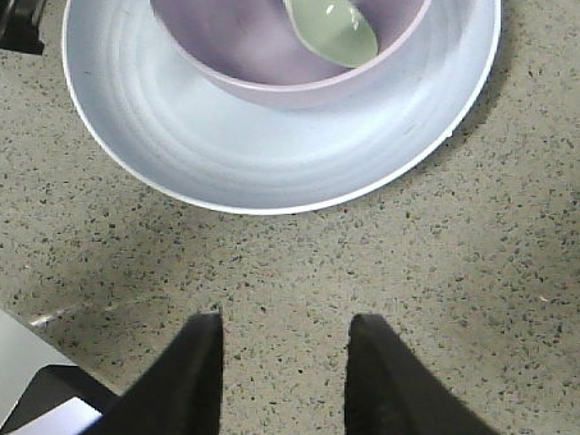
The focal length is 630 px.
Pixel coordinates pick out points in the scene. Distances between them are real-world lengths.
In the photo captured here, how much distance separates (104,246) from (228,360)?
0.085 m

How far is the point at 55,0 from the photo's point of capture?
36.8 cm

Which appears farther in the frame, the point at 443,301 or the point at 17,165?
the point at 17,165

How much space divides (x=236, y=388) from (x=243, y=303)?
0.121ft

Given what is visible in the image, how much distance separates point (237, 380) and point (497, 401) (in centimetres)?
10.9

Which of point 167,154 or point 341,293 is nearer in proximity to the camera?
point 341,293

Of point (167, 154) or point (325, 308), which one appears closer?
point (325, 308)

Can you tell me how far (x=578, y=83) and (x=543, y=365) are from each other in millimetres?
138

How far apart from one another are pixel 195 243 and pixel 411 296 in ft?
0.341

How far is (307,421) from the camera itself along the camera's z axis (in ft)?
0.880

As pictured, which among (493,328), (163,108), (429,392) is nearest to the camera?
(429,392)

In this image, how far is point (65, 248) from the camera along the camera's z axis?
311 millimetres

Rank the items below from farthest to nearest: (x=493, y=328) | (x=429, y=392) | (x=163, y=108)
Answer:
(x=163, y=108), (x=493, y=328), (x=429, y=392)

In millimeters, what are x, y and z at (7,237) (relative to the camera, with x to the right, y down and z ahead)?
(-142, 10, 318)

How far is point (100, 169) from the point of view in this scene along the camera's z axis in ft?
1.062

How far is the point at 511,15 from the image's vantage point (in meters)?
0.324

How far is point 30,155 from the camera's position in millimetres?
332

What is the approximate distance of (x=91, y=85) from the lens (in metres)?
0.315

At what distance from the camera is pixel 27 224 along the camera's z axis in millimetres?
318

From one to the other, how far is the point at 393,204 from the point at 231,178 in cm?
7.8

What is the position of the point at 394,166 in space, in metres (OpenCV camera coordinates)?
(0.047, -0.022, 0.280)

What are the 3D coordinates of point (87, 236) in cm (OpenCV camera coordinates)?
(-9.9, 0.9, 31.1)

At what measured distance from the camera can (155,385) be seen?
88 mm
